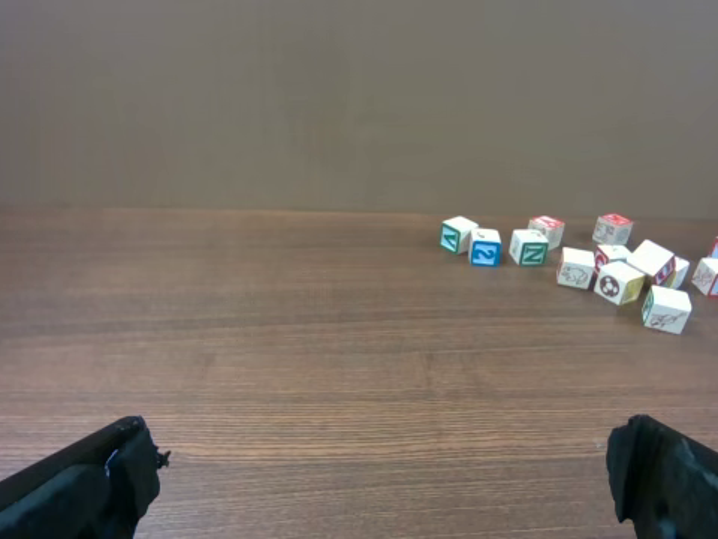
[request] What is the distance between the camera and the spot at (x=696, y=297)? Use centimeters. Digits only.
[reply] 46.9
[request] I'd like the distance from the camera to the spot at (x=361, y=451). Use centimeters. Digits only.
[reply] 30.1
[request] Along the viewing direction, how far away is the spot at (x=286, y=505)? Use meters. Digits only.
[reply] 0.269
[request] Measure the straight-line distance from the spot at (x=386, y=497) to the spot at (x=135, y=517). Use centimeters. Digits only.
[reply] 20.8
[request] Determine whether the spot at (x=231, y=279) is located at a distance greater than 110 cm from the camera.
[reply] no
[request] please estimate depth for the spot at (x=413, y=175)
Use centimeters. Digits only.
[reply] 60.8
